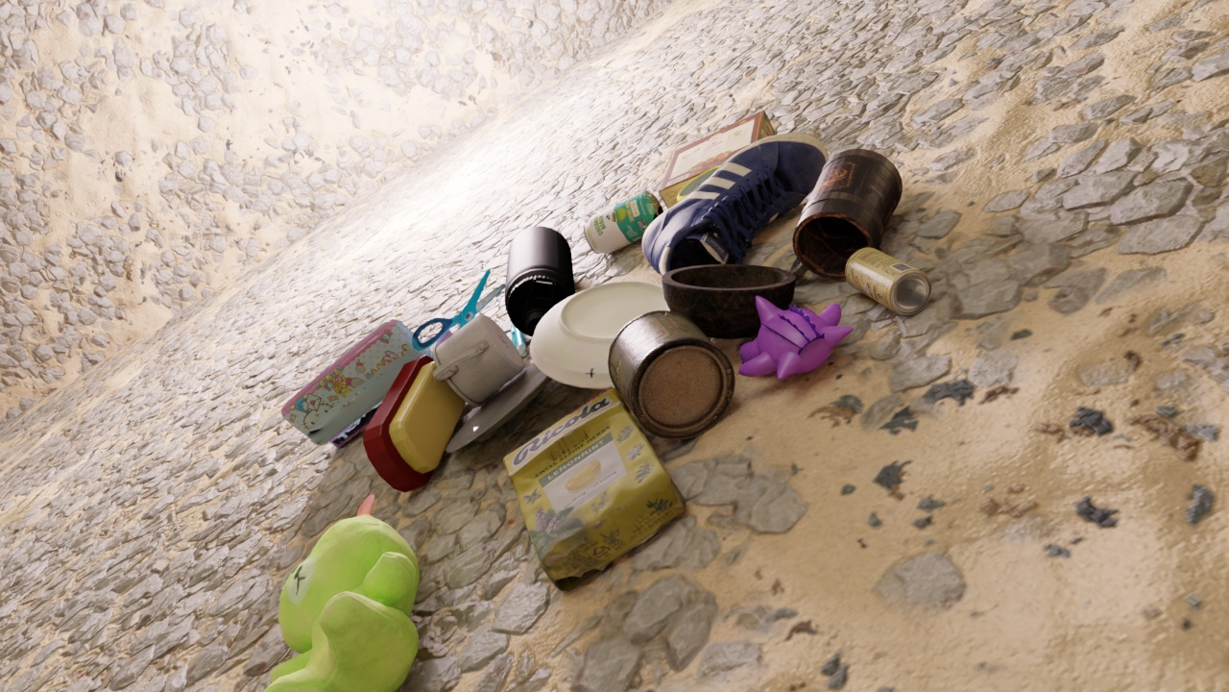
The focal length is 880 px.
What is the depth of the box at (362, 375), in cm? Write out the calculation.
Endpoints: (297, 429), (413, 333)
Actual span ≈ 18.6 cm
Span in pixels = √((413 - 297)² + (429 - 333)²) = 151 px
Distance from the camera = focal length · actual span / span in pixels = 880 · 18.6 / 151 = 108.4 cm
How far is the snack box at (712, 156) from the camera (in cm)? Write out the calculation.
Endpoints: (658, 191), (766, 114)
Actual span ≈ 18.0 cm
Span in pixels = √((766 - 658)² + (191 - 114)²) = 133 px
Distance from the camera = focal length · actual span / span in pixels = 880 · 18.0 / 133 = 119.1 cm
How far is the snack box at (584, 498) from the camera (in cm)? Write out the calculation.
Endpoints: (526, 529), (653, 449)
Actual span ≈ 12.3 cm
Span in pixels = √((653 - 526)² + (529 - 449)²) = 150 px
Distance from the camera = focal length · actual span / span in pixels = 880 · 12.3 / 150 = 72.2 cm
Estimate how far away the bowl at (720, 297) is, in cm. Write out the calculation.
Endpoints: (663, 293), (794, 293)
Actual span ≈ 12.0 cm
Span in pixels = 794 - 663 = 131 px
Distance from the camera = focal length · actual span / span in pixels = 880 · 12.0 / 131 = 80.6 cm
